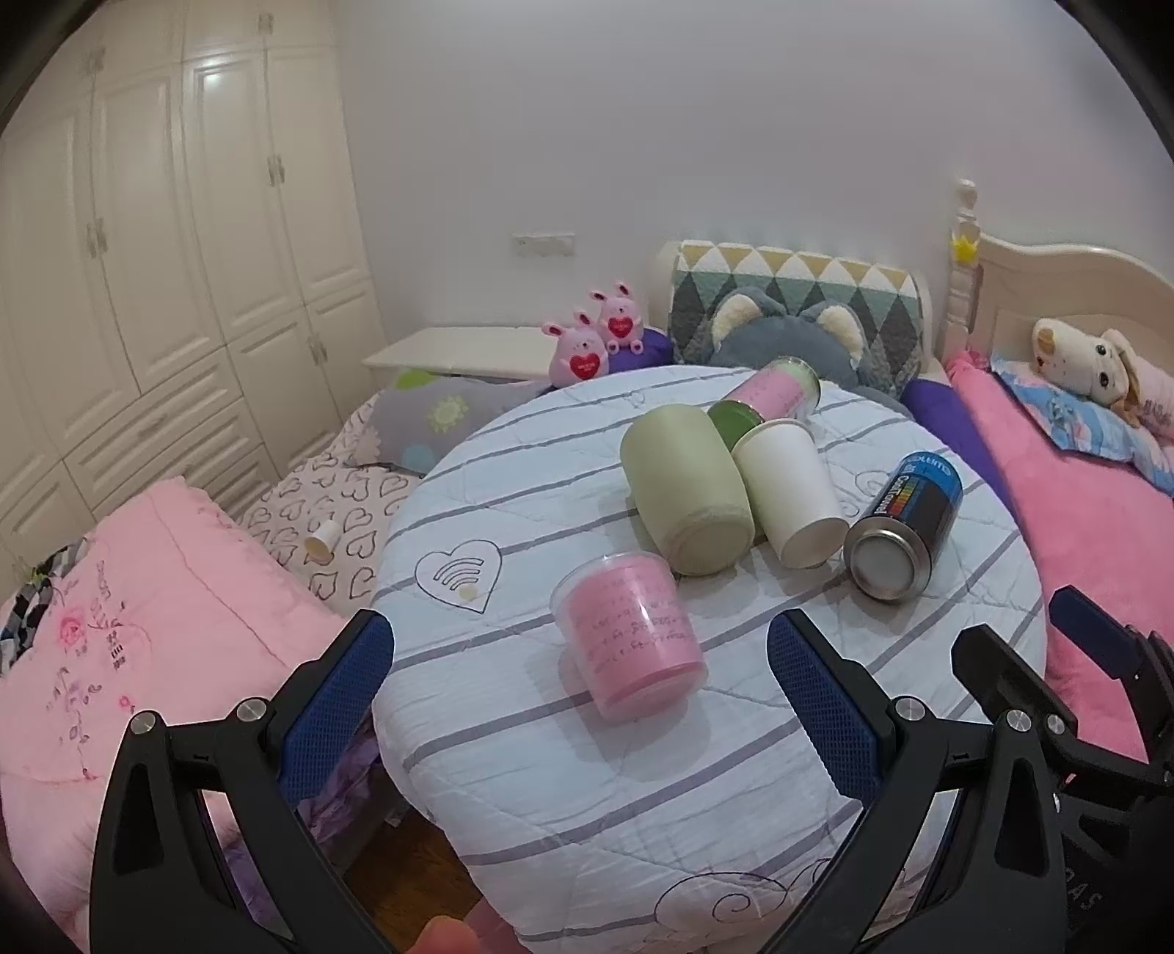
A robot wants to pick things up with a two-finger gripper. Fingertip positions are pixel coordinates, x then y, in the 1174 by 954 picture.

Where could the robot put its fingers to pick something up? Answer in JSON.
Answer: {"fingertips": [[554, 661], [706, 622]]}

